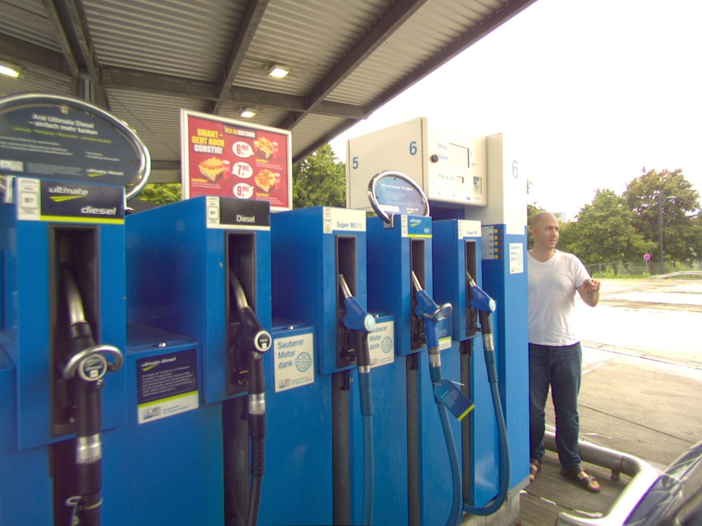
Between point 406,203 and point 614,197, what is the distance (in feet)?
193

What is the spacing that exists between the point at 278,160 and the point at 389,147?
0.66m

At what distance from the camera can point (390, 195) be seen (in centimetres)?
178

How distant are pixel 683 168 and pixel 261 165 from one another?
215 ft

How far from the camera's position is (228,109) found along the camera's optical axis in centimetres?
128

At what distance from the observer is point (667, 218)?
52123 mm

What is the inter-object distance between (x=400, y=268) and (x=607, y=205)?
58077 millimetres

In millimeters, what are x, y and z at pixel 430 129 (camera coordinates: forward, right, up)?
(1840, 330, 537)

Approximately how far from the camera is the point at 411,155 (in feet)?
6.40

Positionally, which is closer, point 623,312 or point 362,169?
point 362,169

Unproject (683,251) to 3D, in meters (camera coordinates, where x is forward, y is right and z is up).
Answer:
(50.95, 37.10, 1.24)

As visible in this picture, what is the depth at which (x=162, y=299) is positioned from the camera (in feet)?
7.58

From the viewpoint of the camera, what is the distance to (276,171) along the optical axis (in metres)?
1.67

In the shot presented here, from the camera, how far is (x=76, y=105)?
979mm

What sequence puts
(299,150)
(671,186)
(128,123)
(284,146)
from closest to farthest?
(128,123), (284,146), (299,150), (671,186)

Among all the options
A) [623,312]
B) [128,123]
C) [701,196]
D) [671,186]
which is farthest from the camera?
[701,196]

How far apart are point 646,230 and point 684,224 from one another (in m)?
3.90

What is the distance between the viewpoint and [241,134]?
4.48 ft

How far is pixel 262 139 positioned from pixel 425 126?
29.2 inches

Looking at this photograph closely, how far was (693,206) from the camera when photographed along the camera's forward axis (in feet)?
163

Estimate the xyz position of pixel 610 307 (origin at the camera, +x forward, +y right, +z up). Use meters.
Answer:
(14.40, 8.25, -1.38)

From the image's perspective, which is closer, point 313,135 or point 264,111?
point 264,111

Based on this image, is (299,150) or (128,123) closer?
(128,123)
